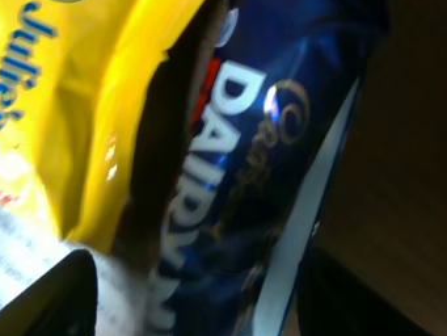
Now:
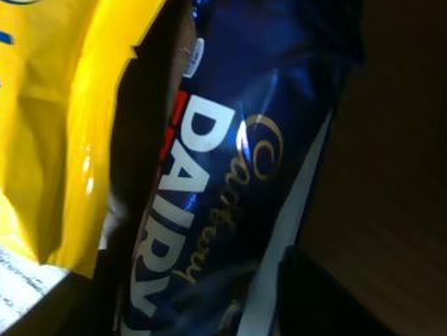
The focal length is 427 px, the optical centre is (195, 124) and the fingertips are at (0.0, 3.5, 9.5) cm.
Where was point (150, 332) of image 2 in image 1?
[179, 282]
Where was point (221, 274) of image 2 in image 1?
[246, 234]
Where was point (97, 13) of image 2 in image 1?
[134, 15]
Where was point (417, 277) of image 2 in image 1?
[440, 249]
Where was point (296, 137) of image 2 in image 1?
[323, 102]
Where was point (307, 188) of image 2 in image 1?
[333, 153]
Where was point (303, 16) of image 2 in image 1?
out of view
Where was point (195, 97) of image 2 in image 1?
[227, 64]
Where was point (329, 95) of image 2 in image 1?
[355, 64]
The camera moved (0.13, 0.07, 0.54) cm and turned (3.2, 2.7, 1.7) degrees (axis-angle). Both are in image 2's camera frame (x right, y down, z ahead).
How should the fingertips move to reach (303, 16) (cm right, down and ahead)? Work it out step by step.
Same point in image 1: out of view, so can't triangulate
Estimated depth ≈ 7.5 cm
Right of the camera = (x - centre x) * depth / focal length = (303 - 195) * 7.5 / 427 = 1.9 cm
Down from the camera = (y - centre y) * depth / focal length = (16 - 124) * 7.5 / 427 = -1.9 cm
Offset = (right, down, depth) - fingertips = (1.9, -1.9, 7.5) - (0.0, 3.5, 9.5) = (1.9, -5.4, -2.0) cm
Is that point where the fingertips would close? no
